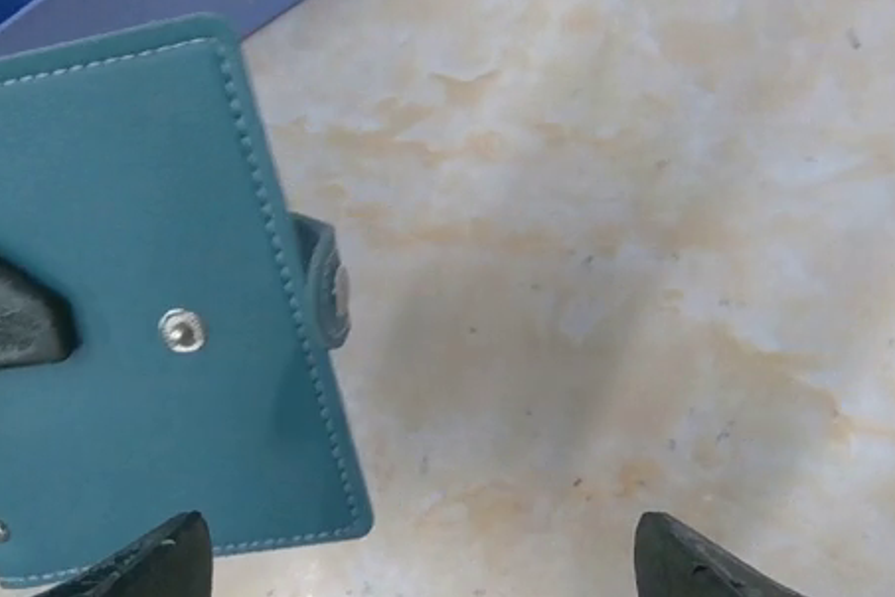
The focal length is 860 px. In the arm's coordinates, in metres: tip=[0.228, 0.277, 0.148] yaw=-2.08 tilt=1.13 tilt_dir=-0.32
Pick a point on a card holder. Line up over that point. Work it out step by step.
Card holder: at (123, 269)
Going straight down, the gripper lands at: (588, 567)
Offset right in the picture ≈ -0.049 m
Offset up in the picture ≈ 0.046 m
Picture right, in the arm's axes = (cos(yaw), sin(yaw)) = (cos(-2.08), sin(-2.08)) = (-0.487, -0.873)
Picture up, in the arm's axes = (-sin(yaw), cos(yaw)) = (0.873, -0.487)
Move = offset right × picture right + offset up × picture up = -0.049 × (-0.487, -0.873) + 0.046 × (0.873, -0.487) = (0.064, 0.020) m
Goal = tip + move = (0.228, 0.277) + (0.064, 0.020) = (0.292, 0.297) m
Distance to move = √(0.064² + 0.020²) = 0.067 m
Lined up already (within 0.02 m)? 0.067 ≥ 0.02, so no
